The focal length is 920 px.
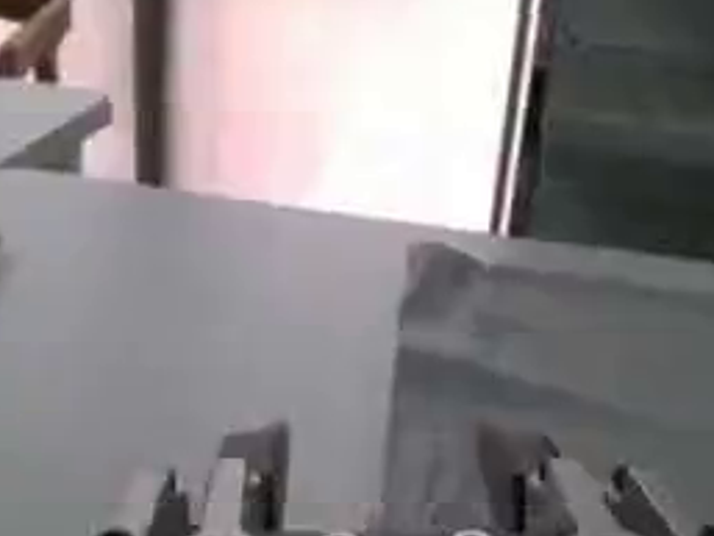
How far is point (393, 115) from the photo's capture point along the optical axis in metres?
1.668

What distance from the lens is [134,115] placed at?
1781 mm

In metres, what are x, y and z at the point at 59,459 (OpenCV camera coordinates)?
(-0.105, 0.067, 0.323)

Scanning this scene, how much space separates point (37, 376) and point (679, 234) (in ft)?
4.008

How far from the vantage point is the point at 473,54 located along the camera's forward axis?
62.63 inches

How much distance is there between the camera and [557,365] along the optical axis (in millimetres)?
411

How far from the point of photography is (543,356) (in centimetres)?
41.5

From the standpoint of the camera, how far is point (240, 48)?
5.541 ft

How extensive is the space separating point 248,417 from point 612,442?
0.461 ft

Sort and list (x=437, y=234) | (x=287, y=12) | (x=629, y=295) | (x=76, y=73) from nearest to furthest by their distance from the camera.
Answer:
1. (x=629, y=295)
2. (x=437, y=234)
3. (x=287, y=12)
4. (x=76, y=73)

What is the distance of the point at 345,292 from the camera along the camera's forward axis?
1.502 feet

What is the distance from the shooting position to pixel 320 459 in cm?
33.5

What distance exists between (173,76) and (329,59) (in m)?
0.313

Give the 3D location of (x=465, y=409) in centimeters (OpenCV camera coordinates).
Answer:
(4.3, 5.6, 37.2)

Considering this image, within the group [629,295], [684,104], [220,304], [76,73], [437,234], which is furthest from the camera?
[76,73]

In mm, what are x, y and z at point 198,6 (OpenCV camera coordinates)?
(-296, -486, 1677)

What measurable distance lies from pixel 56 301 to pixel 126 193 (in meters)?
0.146

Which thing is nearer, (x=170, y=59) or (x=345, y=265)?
(x=345, y=265)

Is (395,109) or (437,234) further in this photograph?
(395,109)

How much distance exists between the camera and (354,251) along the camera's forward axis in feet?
1.656

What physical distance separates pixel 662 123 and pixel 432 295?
67.8cm

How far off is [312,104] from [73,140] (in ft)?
3.387

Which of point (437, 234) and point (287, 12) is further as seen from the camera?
point (287, 12)
